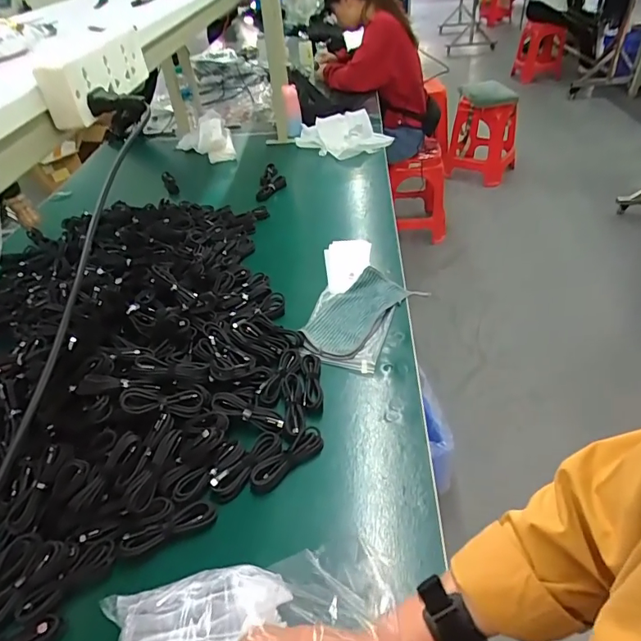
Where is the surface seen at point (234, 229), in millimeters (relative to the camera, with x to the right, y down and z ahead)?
(-200, -212, 1074)

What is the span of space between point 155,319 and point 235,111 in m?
1.19

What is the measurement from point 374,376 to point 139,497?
1.243ft

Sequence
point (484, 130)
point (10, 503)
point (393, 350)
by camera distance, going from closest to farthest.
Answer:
point (10, 503)
point (393, 350)
point (484, 130)

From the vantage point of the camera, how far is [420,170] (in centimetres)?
210.0

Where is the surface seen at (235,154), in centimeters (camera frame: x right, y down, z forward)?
(-26.1, -51.0, 140.9)

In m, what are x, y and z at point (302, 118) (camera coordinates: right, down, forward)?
(-0.059, -0.645, 1.462)

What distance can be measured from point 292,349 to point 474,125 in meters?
2.30

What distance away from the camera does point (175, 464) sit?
616 millimetres

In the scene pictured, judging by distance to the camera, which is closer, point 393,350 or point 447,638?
point 447,638

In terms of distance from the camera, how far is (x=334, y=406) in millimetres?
705

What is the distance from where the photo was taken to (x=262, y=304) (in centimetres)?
89.1

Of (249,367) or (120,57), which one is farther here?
(249,367)

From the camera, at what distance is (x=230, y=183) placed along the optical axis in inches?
54.08

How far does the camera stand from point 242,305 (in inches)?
34.80

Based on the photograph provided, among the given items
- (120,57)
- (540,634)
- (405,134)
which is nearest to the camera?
(540,634)

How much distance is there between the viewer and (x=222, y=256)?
3.292ft

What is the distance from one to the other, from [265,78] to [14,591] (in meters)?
2.03

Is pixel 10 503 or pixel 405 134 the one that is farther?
pixel 405 134

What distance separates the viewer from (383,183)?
121.7cm

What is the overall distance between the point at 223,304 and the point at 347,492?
440 millimetres

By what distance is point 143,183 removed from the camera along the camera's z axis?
1634 millimetres

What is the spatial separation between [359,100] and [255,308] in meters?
1.14
